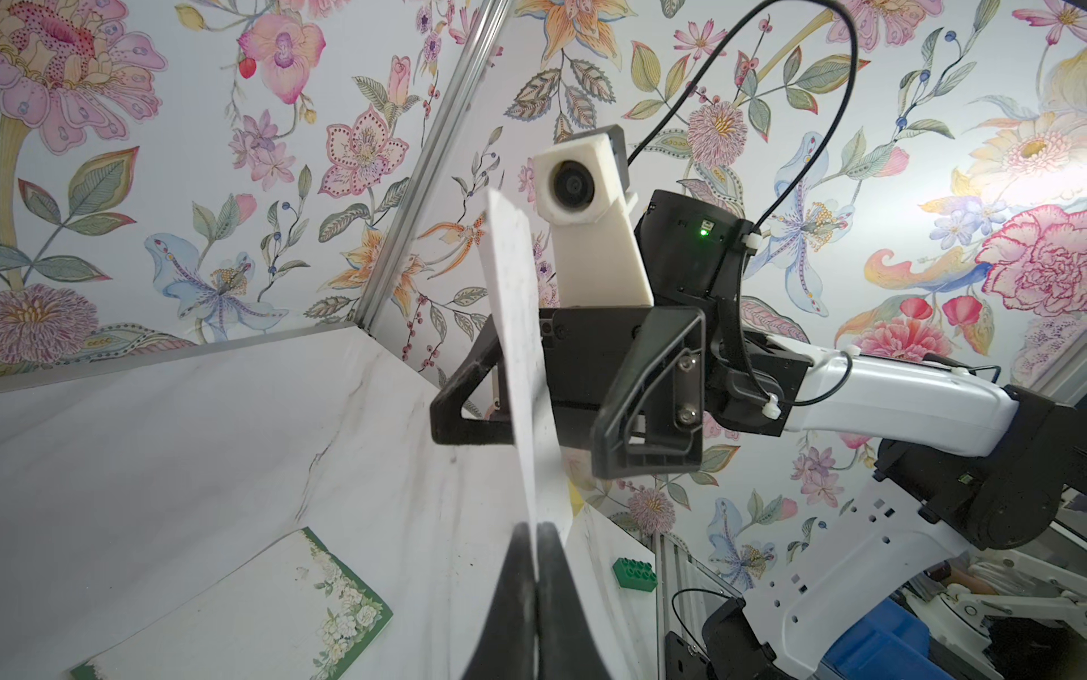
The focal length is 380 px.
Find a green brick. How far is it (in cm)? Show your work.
Position in the image: (636, 574)
Opposite edges: (613, 571), (656, 578)
Size in the image = sqrt((656 - 613)^2 + (578 - 571)^2) = 44 px
Actual size ≈ 6.8 cm
Distance from the camera = focal length * actual size / size in the image = 380 * 6.8 / 44 = 58.7 cm
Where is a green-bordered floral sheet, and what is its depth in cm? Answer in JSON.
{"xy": [235, 607], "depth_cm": 31.3}
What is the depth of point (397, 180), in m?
0.74
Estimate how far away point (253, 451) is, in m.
0.44
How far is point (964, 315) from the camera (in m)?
0.57
